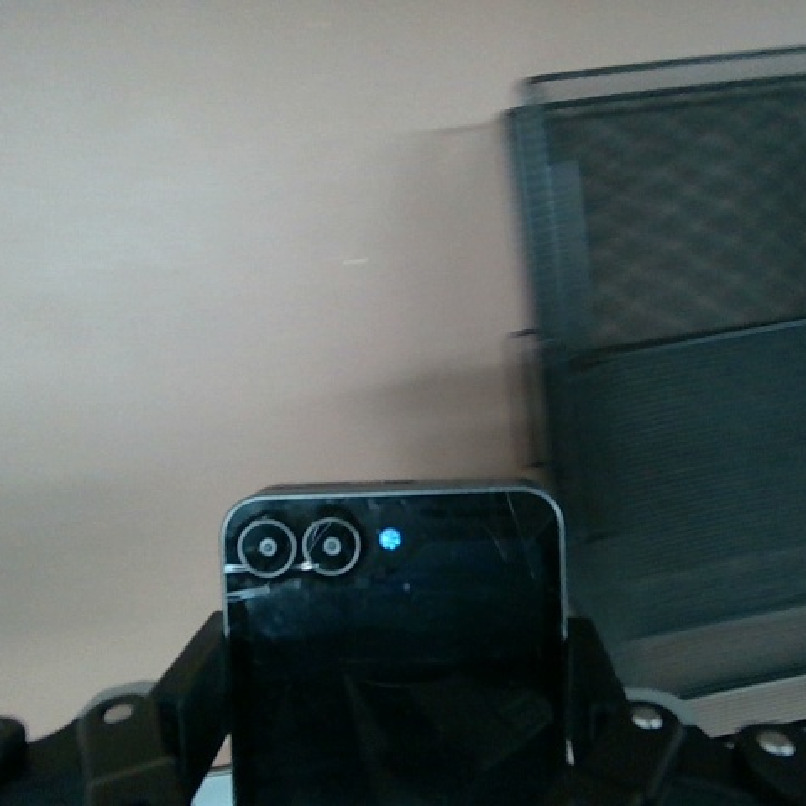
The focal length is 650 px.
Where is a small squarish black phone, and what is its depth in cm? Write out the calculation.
Position in the image: (397, 613)
Opposite edges: (227, 643), (563, 643)
Apparent size = 563 - 227 = 336 px
Physical size ~ 7.4 cm
Depth = focal length * physical size / apparent size = 650 * 7.4 / 336 = 14.3 cm
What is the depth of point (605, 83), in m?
0.39
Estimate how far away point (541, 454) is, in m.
0.43
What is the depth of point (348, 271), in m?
0.40
